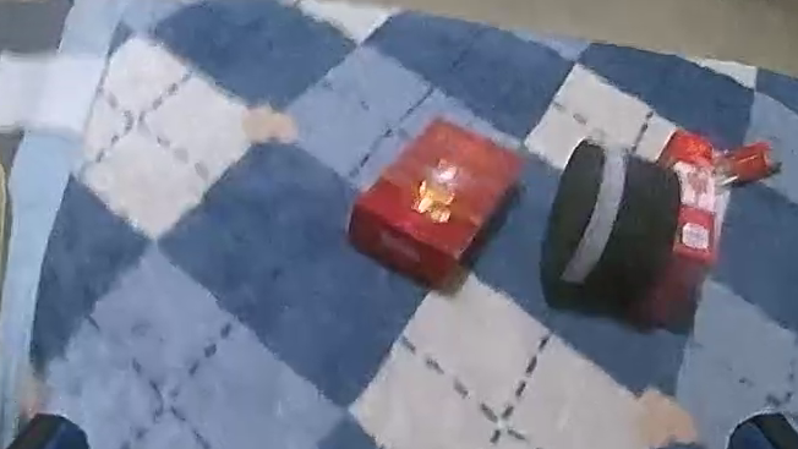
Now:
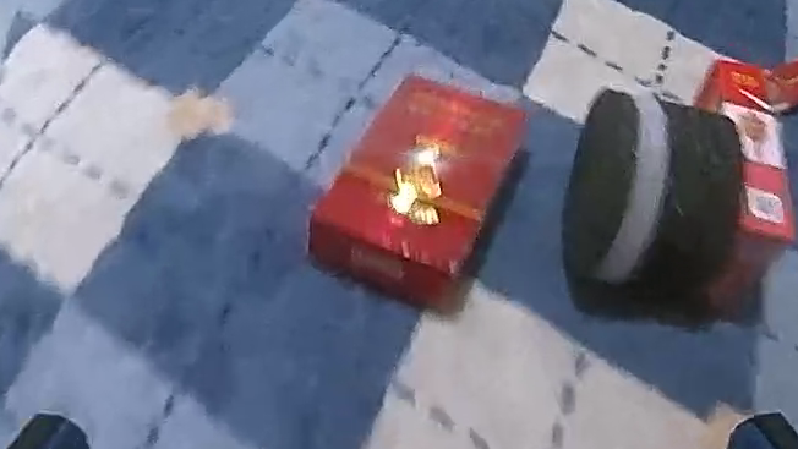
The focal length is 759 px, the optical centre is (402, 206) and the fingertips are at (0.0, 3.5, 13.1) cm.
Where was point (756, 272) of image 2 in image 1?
[692, 295]
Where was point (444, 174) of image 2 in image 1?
[457, 190]
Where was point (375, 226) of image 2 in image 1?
[400, 218]
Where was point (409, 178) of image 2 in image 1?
[430, 189]
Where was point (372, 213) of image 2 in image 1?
[399, 209]
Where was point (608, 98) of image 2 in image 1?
[585, 148]
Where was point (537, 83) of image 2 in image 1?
[536, 139]
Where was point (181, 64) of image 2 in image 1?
[257, 84]
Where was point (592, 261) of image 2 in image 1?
[560, 267]
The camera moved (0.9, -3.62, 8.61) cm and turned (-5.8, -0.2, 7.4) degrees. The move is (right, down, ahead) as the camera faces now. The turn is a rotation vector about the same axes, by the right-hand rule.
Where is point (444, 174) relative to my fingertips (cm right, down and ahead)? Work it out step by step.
Match in image 1: (457, 190)
Lens distortion: small
With the camera's turn undone = (457, 190) rotated by (5.8, 0.2, -7.4) degrees = (453, 106)
Parallax in y = 106 − 174 = -68 px
Pixels from centre = 106 − 206 = -100 px
Depth = (focal length × move down − pixels from centre × move ahead) ÷ parallax = (759 × (-3.62) − (-100) × 8.61) ÷ (-68) = (-2747.58 − (-861)) ÷ (-68) = -1886.58 ÷ (-68) = 27.7 cm
Right of the camera = (x − centre x) × depth ÷ focal length = (444 − 402) × 27.7 ÷ 759 = 1.5 cm
Down from the camera = (y − centre y) × depth ÷ focal length = (174 − 206) × 27.7 ÷ 759 = -1.2 cm
From the fingertips = (right, down, depth) − fingertips = (1.5, -1.2, 27.7) − (0.0, 3.5, 13.1) = (1.5, -4.7, 14.6) cm
Would closing now pinch that exact spot? no
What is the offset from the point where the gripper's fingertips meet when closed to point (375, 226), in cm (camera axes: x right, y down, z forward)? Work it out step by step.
Match in image 1: (400, 218)
Lens distortion: small
With the camera's turn undone = (400, 218) rotated by (5.8, 0.2, -7.4) degrees = (399, 141)
Parallax in y = 141 − 226 = -85 px
Pixels from centre = 141 − 206 = -65 px
Depth = (focal length × move down − pixels from centre × move ahead) ÷ parallax = (759 × (-3.62) − (-65) × 8.61) ÷ (-85) = (-2747.58 − (-559.65)) ÷ (-85) = -2187.93 ÷ (-85) = 25.7 cm
Right of the camera = (x − centre x) × depth ÷ focal length = (375 − 402) × 25.7 ÷ 759 = -0.9 cm
Down from the camera = (y − centre y) × depth ÷ focal length = (226 − 206) × 25.7 ÷ 759 = 0.7 cm
From the fingertips = (right, down, depth) − fingertips = (-0.9, 0.7, 25.7) − (0.0, 3.5, 13.1) = (-0.9, -2.8, 12.6) cm
Would closing now pinch that exact spot? no
